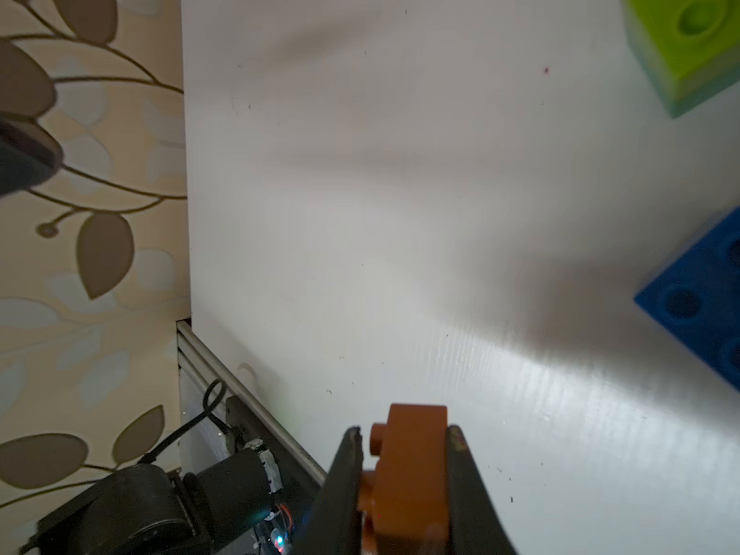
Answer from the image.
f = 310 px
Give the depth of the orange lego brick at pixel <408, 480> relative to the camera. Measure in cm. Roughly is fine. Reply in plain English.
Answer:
Relative to the camera, the orange lego brick at pixel <408, 480> sits at a depth of 7cm.
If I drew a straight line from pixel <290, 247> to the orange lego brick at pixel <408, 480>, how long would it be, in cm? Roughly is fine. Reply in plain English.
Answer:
The orange lego brick at pixel <408, 480> lies at a distance from pixel <290, 247> of about 22cm.
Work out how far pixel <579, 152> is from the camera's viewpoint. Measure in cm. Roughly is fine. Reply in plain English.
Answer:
From the viewpoint of this photo, pixel <579, 152> is 11cm away.
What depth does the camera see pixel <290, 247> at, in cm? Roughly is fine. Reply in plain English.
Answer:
As far as I can tell, pixel <290, 247> is 26cm from the camera.
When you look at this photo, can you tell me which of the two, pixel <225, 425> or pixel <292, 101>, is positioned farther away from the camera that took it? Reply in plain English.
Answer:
Comparing pixel <225, 425> with pixel <292, 101>, the object at greater depth is pixel <225, 425>.
